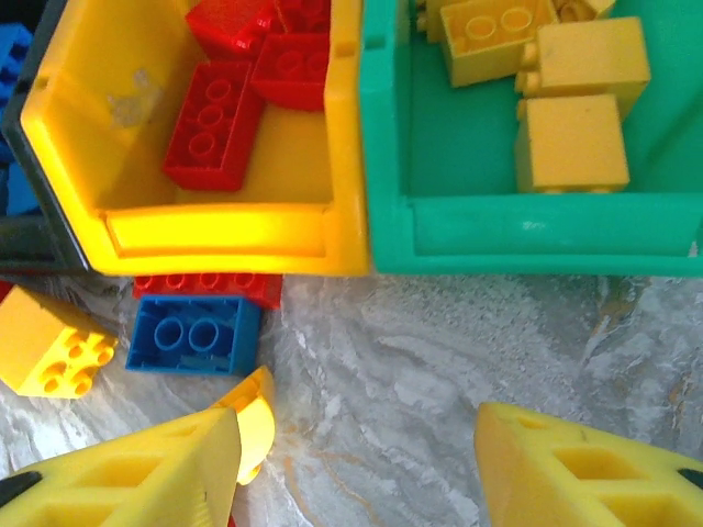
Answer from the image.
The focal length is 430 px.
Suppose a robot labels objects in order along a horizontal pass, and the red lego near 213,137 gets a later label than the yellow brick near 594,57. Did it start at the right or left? Right.
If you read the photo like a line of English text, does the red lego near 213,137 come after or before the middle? Before.
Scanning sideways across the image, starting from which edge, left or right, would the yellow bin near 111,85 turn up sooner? Left.
